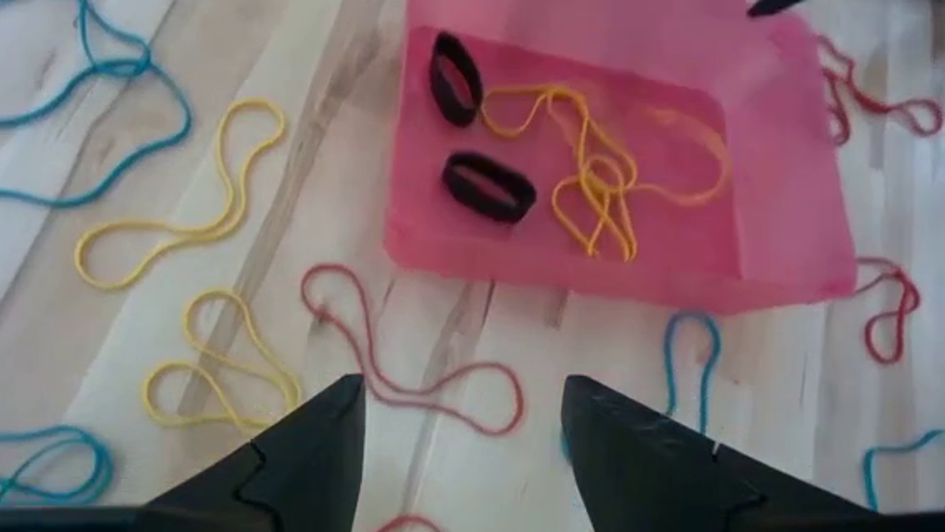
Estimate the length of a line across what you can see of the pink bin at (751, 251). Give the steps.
True span ≈ 24.9 cm
Opposite edges: (394, 157), (834, 157)
Apparent span = 834 - 394 = 440 px
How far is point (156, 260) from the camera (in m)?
0.27
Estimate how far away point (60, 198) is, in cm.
26.6
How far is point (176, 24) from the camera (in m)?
0.30
